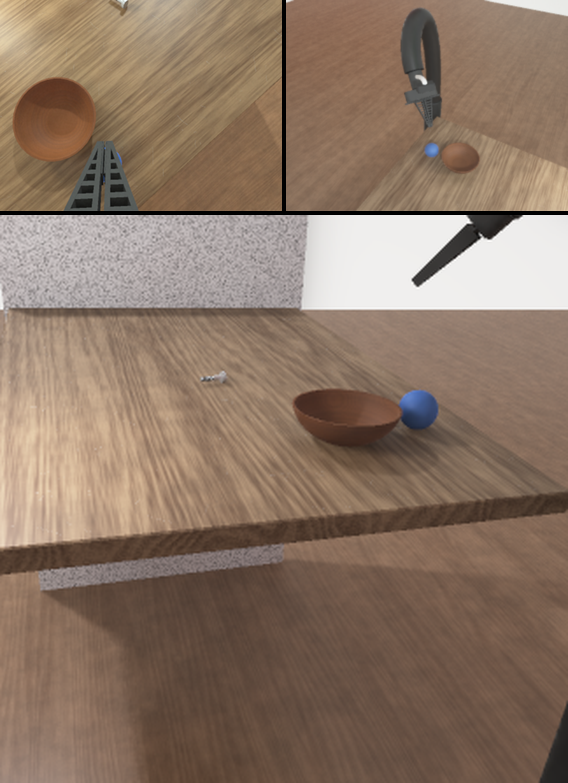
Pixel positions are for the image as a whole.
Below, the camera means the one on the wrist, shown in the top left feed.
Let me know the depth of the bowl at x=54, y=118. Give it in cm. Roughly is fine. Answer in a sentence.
The camera is 35 centimeters from the bowl at x=54, y=118.
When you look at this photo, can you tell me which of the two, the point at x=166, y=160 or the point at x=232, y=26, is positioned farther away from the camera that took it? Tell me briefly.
The point at x=232, y=26, by depth.
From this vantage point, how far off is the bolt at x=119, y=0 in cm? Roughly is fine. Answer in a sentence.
It's about 39 centimeters away.
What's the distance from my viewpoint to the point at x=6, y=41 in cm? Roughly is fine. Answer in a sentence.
The point at x=6, y=41 sits about 38 centimeters away.
